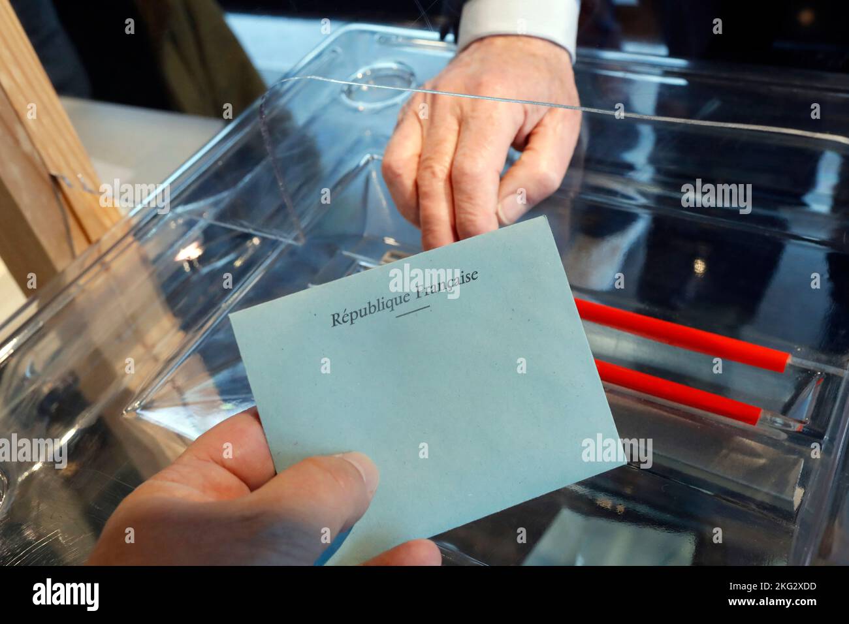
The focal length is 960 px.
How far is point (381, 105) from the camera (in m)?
0.65
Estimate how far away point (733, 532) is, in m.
0.42
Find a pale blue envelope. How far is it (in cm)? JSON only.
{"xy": [433, 380], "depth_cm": 40.5}
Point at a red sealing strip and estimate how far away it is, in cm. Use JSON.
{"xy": [684, 335], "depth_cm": 48.1}
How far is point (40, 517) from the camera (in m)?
0.46
